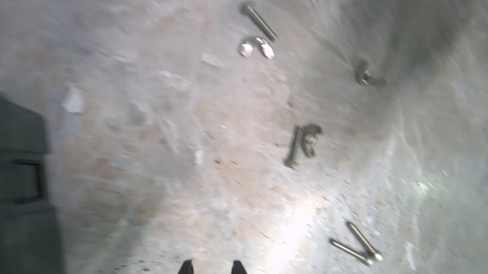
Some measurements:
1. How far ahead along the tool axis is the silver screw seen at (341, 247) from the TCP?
About 0.067 metres.
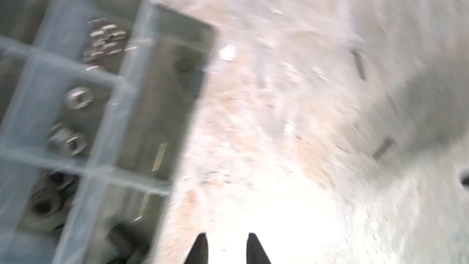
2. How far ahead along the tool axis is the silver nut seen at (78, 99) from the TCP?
About 0.131 metres.
